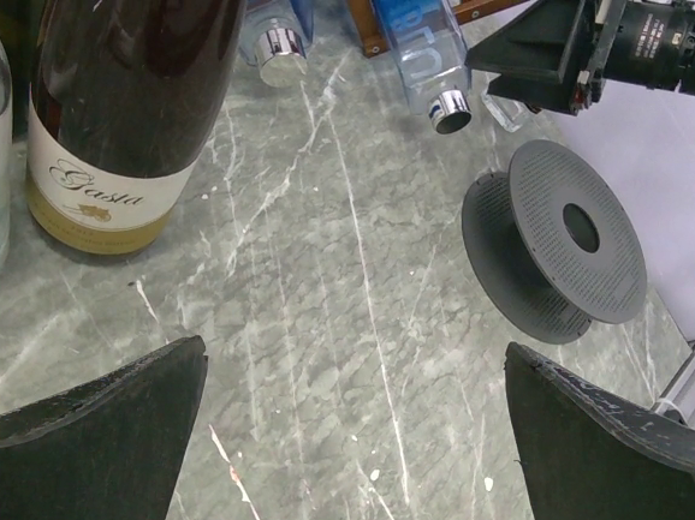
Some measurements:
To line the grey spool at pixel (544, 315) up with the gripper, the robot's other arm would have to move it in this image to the left.
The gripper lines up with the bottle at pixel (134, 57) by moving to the left.
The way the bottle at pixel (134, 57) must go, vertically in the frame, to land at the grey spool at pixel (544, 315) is down.
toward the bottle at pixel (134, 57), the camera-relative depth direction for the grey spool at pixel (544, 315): closer
